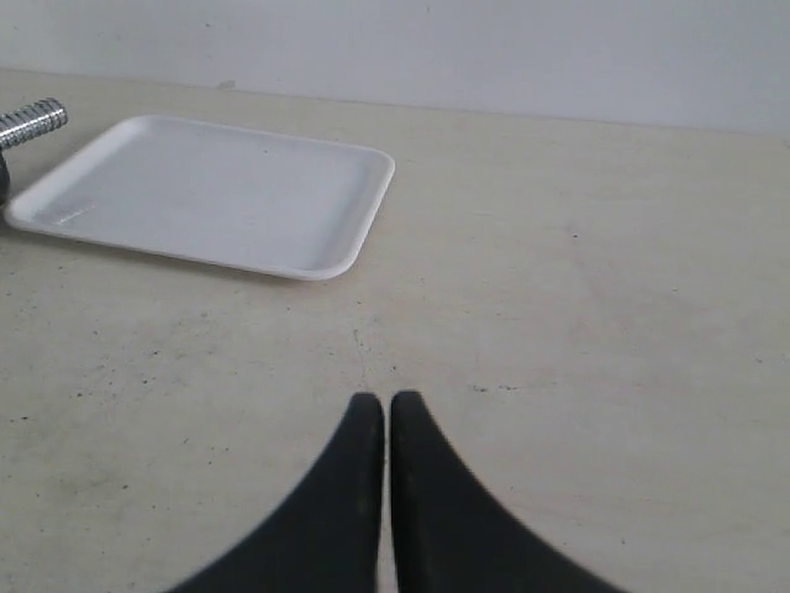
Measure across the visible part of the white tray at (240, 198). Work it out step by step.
Real span ~ 26.2 cm
Opposite edges: (54, 169), (372, 219)
Span in the image = sqrt((372 - 54)**2 + (219 - 169)**2) = 322 px
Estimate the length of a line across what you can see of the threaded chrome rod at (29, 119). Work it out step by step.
Real span ~ 2.3 cm
Opposite edges: (25, 107), (35, 136)
Span in the image = sqrt((35 - 25)**2 + (136 - 107)**2) = 31 px
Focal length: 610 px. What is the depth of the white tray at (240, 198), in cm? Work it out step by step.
Distance = focal length * real span / span in the image = 610 * 26.2 / 322 = 49.6 cm
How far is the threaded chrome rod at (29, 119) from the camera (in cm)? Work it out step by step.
Distance = focal length * real span / span in the image = 610 * 2.3 / 31 = 45.3 cm
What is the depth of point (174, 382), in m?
0.332
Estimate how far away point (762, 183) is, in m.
0.560
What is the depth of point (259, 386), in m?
0.332
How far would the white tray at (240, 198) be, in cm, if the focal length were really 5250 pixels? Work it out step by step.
Distance = focal length * real span / span in the image = 5250 * 26.2 / 322 = 427.2 cm
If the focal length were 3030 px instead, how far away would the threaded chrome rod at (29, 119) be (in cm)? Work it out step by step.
Distance = focal length * real span / span in the image = 3030 * 2.3 / 31 = 224.8 cm
